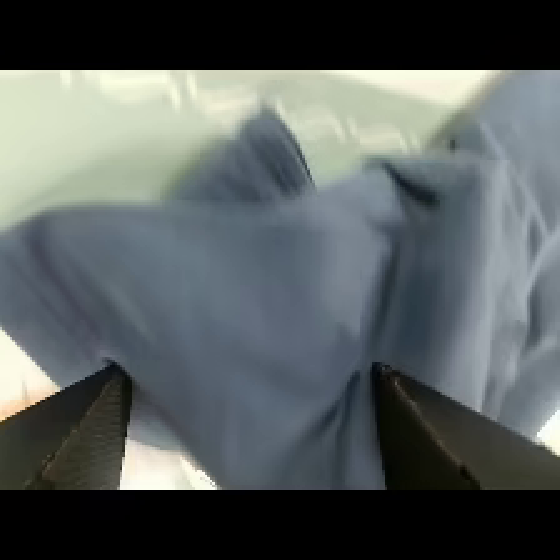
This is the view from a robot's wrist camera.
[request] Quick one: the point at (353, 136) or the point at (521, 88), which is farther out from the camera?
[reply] point at (521, 88)
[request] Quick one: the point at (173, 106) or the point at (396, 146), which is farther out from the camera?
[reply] point at (396, 146)
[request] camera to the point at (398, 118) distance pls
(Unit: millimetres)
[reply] 247
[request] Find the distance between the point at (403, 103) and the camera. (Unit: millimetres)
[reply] 247
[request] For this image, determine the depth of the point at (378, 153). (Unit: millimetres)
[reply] 245
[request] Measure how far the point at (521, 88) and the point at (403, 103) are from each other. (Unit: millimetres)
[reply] 73
